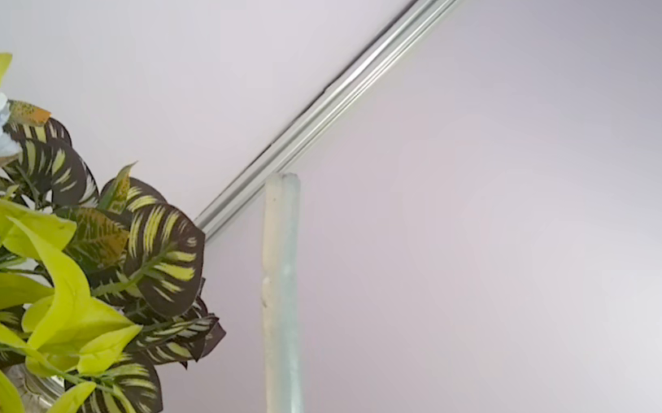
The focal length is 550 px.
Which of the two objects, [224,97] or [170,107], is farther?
[224,97]

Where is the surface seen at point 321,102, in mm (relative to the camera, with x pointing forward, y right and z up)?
(806, -20, 129)

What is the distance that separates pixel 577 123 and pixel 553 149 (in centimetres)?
4.0

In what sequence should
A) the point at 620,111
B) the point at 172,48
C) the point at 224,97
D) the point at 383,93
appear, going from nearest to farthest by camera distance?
the point at 172,48
the point at 224,97
the point at 620,111
the point at 383,93

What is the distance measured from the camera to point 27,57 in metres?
0.453

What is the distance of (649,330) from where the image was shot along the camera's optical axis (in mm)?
651

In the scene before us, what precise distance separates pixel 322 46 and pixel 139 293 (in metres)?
0.505

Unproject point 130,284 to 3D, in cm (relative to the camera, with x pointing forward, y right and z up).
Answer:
(30.0, -11.6, -4.3)

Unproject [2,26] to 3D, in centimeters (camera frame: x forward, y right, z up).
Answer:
(42.3, -25.7, 12.7)

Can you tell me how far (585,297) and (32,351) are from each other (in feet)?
2.049

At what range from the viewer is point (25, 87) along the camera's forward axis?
0.468m

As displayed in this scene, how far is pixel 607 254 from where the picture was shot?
0.687 m

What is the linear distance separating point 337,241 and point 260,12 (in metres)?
0.289

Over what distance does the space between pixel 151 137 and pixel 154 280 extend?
1.173 feet

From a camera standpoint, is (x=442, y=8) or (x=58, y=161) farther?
(x=442, y=8)

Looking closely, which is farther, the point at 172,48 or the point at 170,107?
the point at 170,107

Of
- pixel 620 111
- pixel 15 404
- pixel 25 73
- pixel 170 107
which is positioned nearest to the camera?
pixel 15 404

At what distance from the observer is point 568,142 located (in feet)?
2.428

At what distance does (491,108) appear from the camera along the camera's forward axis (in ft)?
2.542

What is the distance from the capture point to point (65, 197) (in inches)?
13.92

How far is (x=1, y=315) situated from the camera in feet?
0.780

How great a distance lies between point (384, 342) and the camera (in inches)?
27.73

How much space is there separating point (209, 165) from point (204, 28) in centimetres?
20.1
